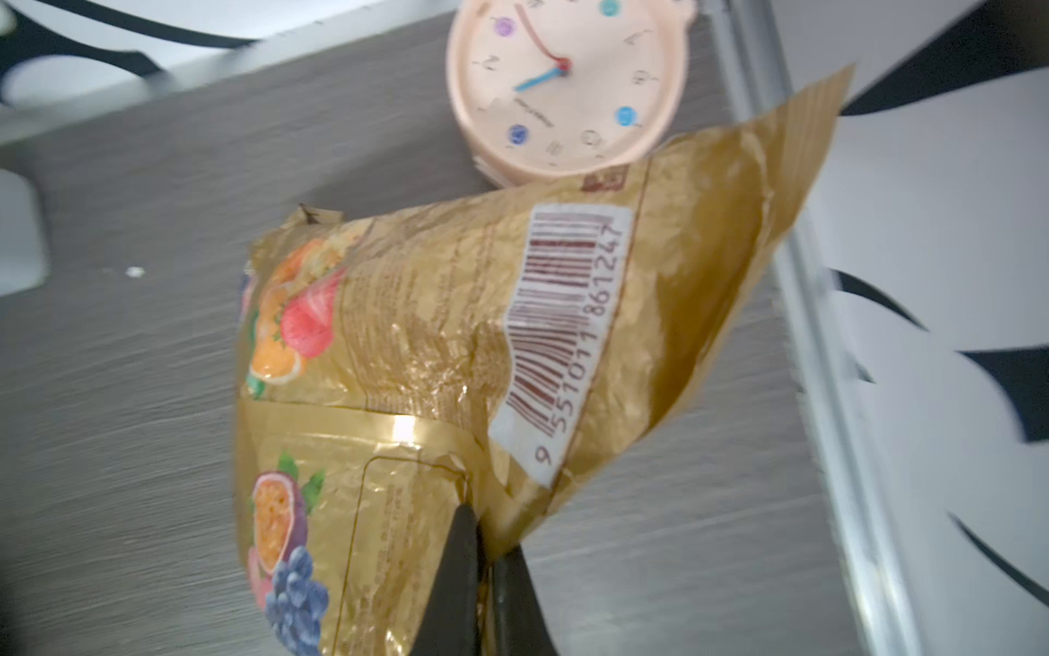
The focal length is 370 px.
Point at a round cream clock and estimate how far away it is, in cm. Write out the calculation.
Pixel: (566, 86)
Endpoints: (448, 93), (681, 93)
Size in the image = 681 − 448 = 233 px
Actual size ≈ 12.4 cm
Depth = focal length × actual size ÷ size in the image = 370 × 12.4 ÷ 233 = 19.7 cm
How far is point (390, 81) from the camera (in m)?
0.251
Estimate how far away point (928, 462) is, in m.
0.213
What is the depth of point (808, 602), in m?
0.207
